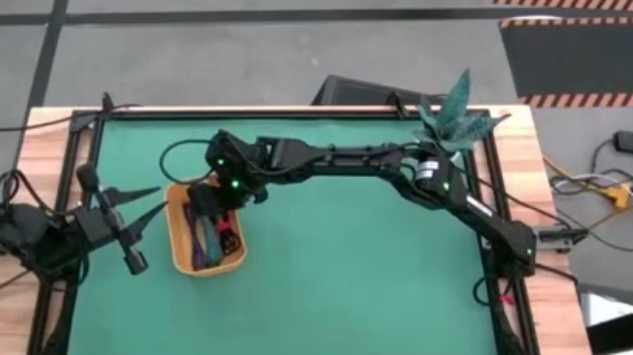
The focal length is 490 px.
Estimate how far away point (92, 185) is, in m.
0.74
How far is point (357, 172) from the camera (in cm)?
80.0
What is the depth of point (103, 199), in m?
0.77
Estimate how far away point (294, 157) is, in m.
0.83
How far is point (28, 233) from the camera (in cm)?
66.6
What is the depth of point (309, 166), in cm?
81.8
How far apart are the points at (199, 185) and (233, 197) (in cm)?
7.4
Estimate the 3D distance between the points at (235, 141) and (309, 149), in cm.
12.5
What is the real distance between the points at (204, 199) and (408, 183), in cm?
35.6
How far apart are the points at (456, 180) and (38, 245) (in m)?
0.64
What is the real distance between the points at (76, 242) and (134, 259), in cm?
8.9
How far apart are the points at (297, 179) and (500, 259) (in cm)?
42.0
